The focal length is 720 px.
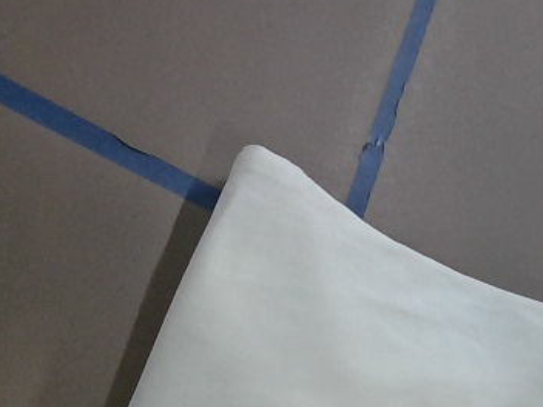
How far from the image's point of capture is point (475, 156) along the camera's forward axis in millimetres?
336

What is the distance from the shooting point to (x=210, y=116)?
0.293 meters

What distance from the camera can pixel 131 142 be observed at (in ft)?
0.916

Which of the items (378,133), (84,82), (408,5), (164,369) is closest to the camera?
(164,369)

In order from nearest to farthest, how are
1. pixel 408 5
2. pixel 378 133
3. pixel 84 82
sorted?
pixel 84 82 < pixel 378 133 < pixel 408 5

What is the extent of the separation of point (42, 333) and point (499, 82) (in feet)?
0.794

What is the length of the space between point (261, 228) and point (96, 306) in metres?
0.071

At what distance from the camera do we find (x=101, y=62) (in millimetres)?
285

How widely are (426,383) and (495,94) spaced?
0.147m

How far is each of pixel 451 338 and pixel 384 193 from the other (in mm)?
69

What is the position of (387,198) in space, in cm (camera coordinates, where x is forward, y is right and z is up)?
(31.2, 5.1, 0.2)

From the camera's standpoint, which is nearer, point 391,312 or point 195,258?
point 195,258

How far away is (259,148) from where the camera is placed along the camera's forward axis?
296 mm

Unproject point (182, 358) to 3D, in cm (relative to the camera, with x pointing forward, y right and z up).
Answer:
(26.2, -3.3, -5.7)

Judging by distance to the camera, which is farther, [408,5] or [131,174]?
[408,5]

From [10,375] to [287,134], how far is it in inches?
5.61

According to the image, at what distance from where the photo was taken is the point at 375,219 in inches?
12.08

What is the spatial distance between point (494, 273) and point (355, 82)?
107 mm

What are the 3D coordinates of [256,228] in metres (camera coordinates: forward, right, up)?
(0.286, -0.006, -0.010)

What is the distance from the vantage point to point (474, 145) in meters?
0.338

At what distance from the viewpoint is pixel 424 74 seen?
33.8 centimetres

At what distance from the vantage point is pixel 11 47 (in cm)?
27.5

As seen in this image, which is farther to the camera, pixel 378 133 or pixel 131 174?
pixel 378 133
